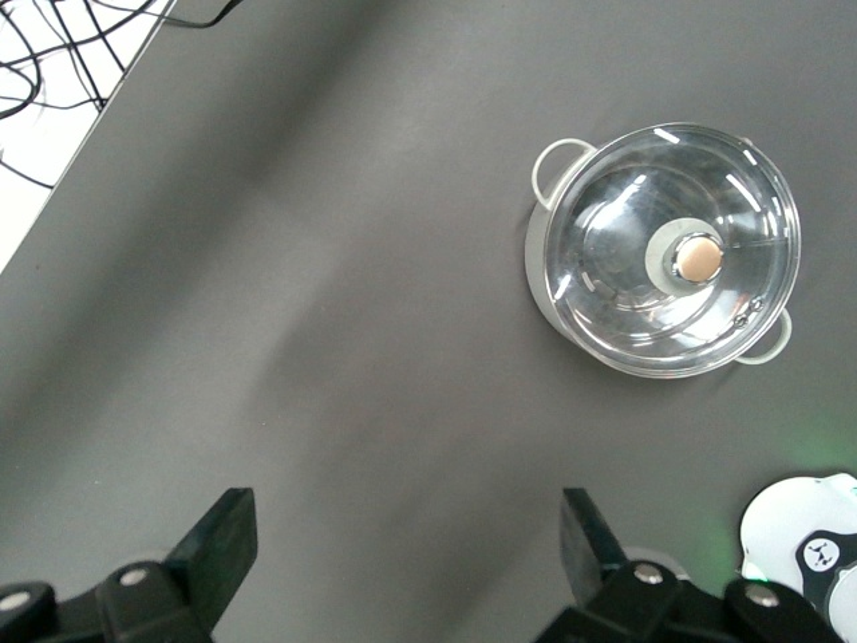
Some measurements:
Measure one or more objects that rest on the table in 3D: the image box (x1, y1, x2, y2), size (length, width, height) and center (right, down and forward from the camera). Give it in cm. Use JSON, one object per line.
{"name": "white pot with glass lid", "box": [525, 123, 801, 378], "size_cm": [33.1, 23.2, 18.9], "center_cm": [26.9, -6.5, 52.0]}

